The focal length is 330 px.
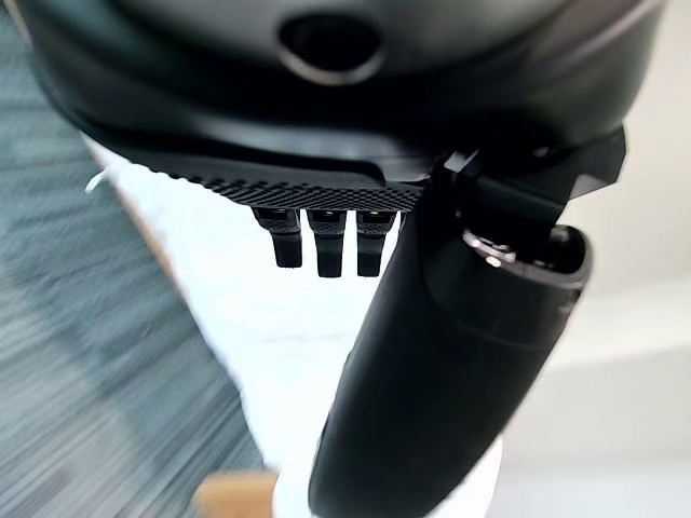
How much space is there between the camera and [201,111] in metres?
0.057

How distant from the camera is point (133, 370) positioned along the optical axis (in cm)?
65.4

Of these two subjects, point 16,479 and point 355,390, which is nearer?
point 355,390

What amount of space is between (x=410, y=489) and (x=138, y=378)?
758 millimetres

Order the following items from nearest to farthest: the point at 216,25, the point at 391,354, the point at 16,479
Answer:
the point at 216,25 → the point at 391,354 → the point at 16,479

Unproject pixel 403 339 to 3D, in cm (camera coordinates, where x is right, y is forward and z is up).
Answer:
(0.9, 6.7, -1.4)

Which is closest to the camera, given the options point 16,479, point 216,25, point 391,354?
point 216,25

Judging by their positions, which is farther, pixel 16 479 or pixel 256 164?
pixel 16 479

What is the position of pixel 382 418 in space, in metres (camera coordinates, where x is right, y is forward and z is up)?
(0.005, 0.071, -0.032)

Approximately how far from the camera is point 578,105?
52mm

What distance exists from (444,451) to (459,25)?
0.078 meters

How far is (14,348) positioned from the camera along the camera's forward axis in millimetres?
532

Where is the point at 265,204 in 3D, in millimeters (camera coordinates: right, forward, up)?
(-27, 91, 19)

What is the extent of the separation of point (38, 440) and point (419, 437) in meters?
0.740

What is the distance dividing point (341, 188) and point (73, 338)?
74.5 cm

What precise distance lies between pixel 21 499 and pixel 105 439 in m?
0.132

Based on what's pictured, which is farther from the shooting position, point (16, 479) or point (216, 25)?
point (16, 479)

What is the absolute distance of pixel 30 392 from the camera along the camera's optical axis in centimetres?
53.4

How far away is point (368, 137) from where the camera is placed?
0.192 feet

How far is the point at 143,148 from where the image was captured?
2.48 inches

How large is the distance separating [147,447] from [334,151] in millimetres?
801

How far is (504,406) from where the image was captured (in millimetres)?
66

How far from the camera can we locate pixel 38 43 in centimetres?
4.3
